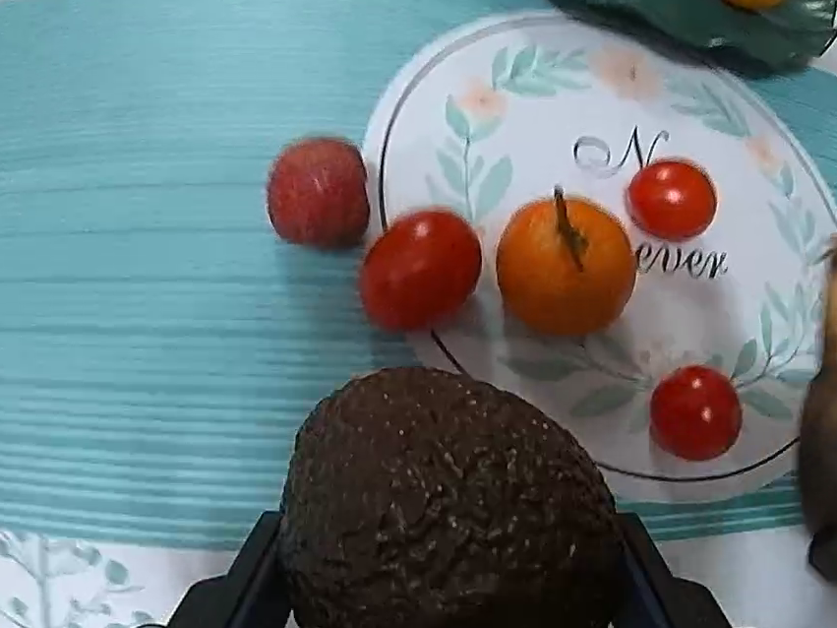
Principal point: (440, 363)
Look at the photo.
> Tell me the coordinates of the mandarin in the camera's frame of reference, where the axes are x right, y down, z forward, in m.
[0.031, -0.027, 0.148]
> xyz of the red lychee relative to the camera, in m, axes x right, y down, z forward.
[-0.032, -0.047, 0.151]
